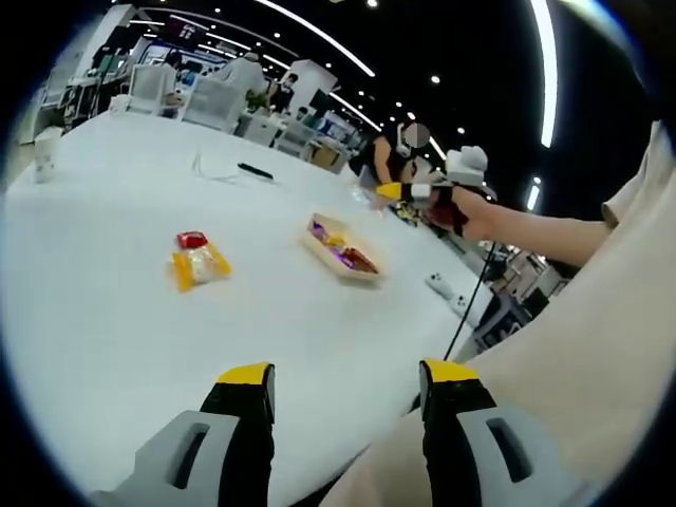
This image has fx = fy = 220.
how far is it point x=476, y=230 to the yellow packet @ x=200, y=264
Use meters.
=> Looks like 0.388 m.
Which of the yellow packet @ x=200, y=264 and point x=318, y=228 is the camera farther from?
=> Point x=318, y=228, I'd say.
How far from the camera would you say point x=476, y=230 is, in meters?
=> Somewhere near 0.306 m.
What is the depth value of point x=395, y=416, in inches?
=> 8.8 in or so.
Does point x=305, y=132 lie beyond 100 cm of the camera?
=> Yes.
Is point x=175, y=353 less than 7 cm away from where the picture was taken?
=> No.
